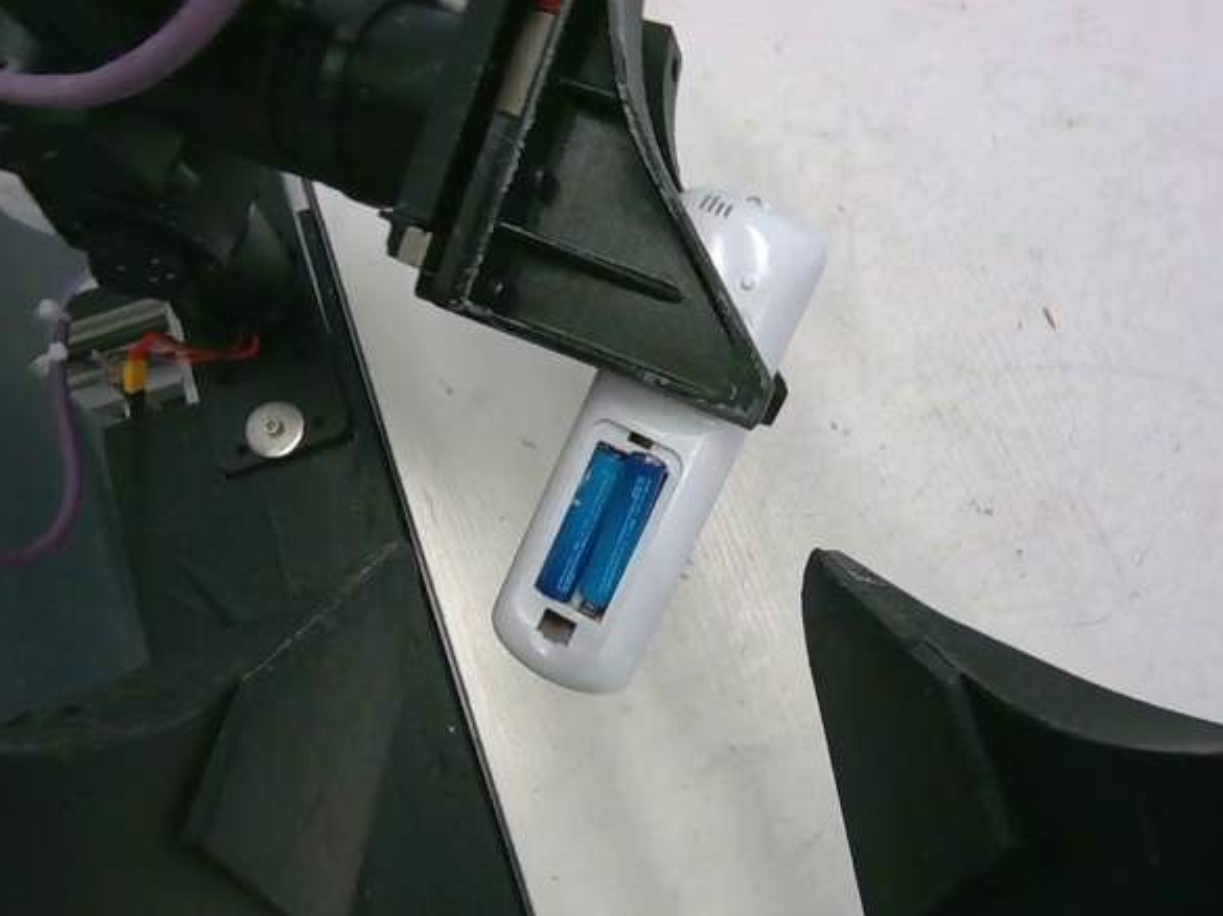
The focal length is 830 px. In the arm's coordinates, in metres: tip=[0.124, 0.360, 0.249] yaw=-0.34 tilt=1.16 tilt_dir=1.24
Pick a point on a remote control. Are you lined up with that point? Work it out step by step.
Remote control: at (649, 467)
Spot straight below the gripper: (614, 616)
Gap right in the image: about 0.009 m
Gap up in the image: about 0.038 m
Image right, in the arm's axes = (cos(yaw), sin(yaw)) = (cos(-0.34), sin(-0.34)) = (0.943, -0.333)
Image up, in the arm's axes = (-sin(yaw), cos(yaw)) = (0.333, 0.943)
Move = gap right * image right + gap up * image up = 0.009 * (0.943, -0.333) + 0.038 * (0.333, 0.943) = (0.021, 0.033) m
Target = tip + move = (0.124, 0.360) + (0.021, 0.033) = (0.145, 0.393) m
Distance to move = sqrt(0.021^2 + 0.033^2) = 0.039 m
Lined up (within 0.02 m)? 0.039 >= 0.02, so no
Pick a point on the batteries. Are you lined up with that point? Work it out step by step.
Batteries: at (603, 525)
Spot straight below the gripper: (614, 616)
Gap right in the image: about -0.003 m
Gap up in the image: about 0.024 m
Image right, in the arm's axes = (cos(yaw), sin(yaw)) = (cos(-0.34), sin(-0.34)) = (0.943, -0.333)
Image up, in the arm's axes = (-sin(yaw), cos(yaw)) = (0.333, 0.943)
Move = gap right * image right + gap up * image up = -0.003 * (0.943, -0.333) + 0.024 * (0.333, 0.943) = (0.005, 0.024) m
Target = tip + move = (0.124, 0.360) + (0.005, 0.024) = (0.129, 0.384) m
Distance to move = sqrt(0.005^2 + 0.024^2) = 0.025 m
Lined up (within 0.02 m)? 0.025 >= 0.02, so no
